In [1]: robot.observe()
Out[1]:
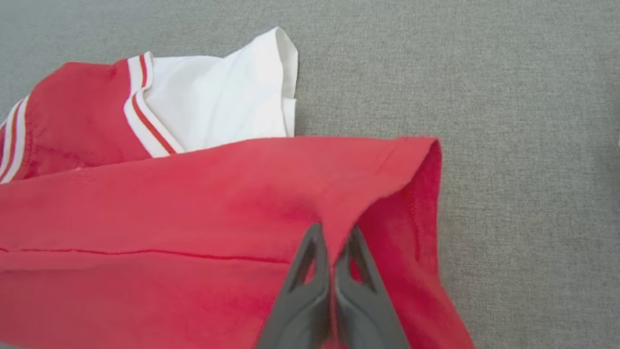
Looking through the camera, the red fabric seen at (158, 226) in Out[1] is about 7in away.
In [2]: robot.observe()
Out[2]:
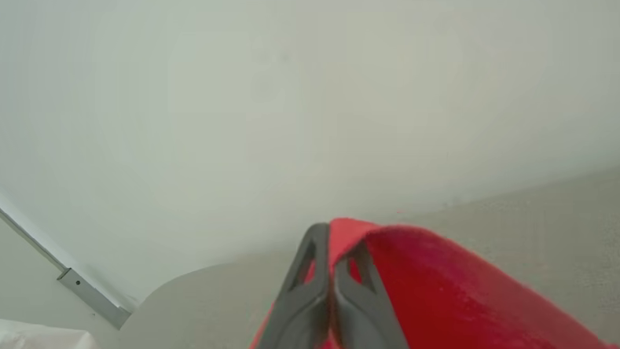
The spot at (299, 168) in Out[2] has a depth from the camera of 28in.
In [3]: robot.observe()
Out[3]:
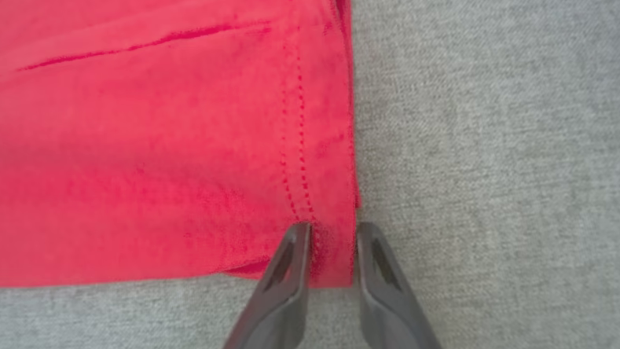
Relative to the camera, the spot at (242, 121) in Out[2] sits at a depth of 27in.
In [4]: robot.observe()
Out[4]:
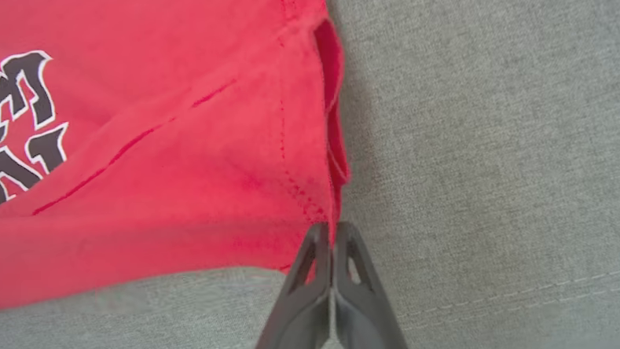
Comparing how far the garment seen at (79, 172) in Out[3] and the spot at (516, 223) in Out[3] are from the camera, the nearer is the spot at (516, 223) in Out[3].
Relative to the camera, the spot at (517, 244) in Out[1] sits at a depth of 7in.
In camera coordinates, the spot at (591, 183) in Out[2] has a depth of 15in.
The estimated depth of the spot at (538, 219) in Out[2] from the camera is 15in.
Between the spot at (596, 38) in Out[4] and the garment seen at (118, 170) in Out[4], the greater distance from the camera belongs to the garment seen at (118, 170) in Out[4].
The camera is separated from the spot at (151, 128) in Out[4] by 7in.
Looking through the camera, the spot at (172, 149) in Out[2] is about 30in away.
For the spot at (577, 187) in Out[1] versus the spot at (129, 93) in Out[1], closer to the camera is the spot at (577, 187) in Out[1].
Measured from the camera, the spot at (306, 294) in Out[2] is 3in away.
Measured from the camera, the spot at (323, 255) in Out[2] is 4in away.
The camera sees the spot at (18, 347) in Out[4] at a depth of 9in.
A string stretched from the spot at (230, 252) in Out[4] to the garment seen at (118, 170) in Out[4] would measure 3in.
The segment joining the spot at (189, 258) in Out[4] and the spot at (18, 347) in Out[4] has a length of 5in.
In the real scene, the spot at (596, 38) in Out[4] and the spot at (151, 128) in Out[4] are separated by 7in, point to point.
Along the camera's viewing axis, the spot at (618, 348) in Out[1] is 6in out.
